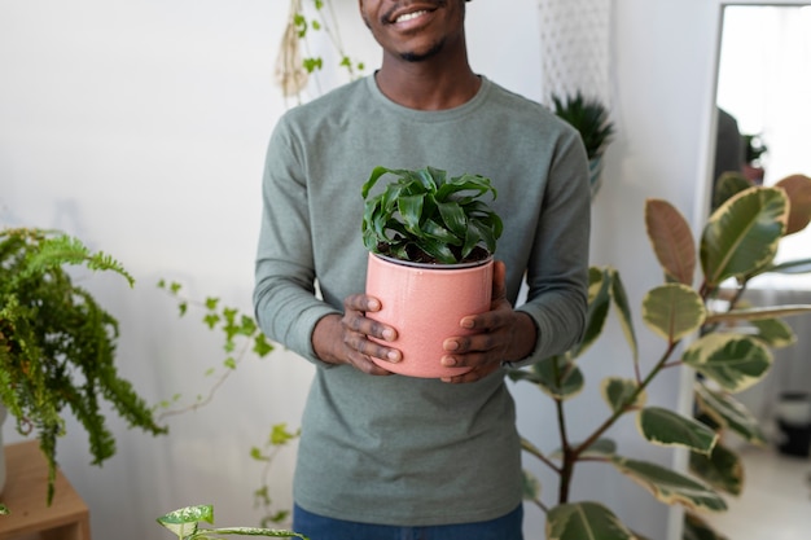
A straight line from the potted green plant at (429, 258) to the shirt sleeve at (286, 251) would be 39 cm long.
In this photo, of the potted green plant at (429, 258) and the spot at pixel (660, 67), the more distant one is the spot at pixel (660, 67).
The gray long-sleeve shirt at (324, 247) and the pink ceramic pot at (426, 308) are 40 cm apart.
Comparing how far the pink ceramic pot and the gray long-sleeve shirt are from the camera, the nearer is the pink ceramic pot.
